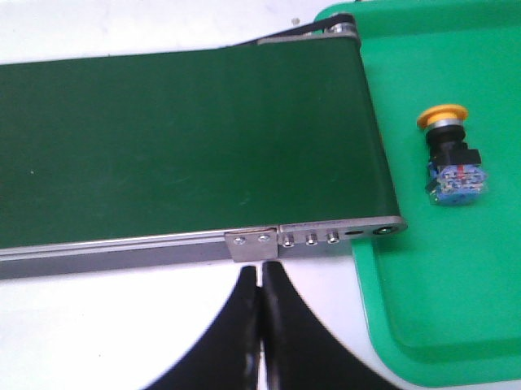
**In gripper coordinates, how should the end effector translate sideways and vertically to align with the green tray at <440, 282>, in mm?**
Right by 130 mm, down by 100 mm

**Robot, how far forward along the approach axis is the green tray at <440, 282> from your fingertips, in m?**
~0.16 m

